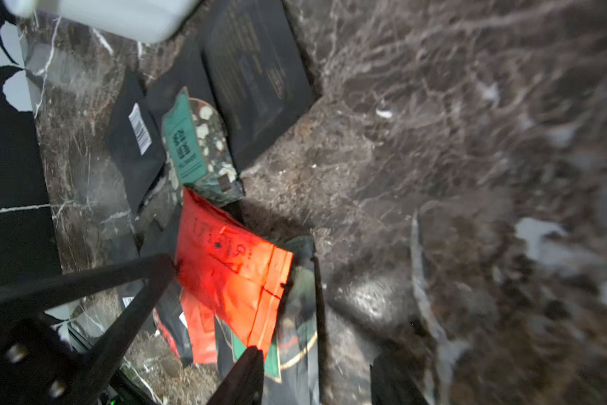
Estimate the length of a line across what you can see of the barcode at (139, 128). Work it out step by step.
Physical size ≈ 3.4 cm
Edge pixels: (133, 107), (146, 150)
Size in pixels = √((146 - 133)² + (150 - 107)²) = 45 px
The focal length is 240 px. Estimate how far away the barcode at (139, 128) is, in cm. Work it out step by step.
Depth = focal length × physical size / size in pixels = 240 × 3.4 / 45 = 18.1 cm
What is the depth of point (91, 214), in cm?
29.1
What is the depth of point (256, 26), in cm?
10.7
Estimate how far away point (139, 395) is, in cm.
27.1
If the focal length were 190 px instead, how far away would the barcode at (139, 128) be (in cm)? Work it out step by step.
Depth = focal length × physical size / size in pixels = 190 × 3.4 / 45 = 14.4 cm
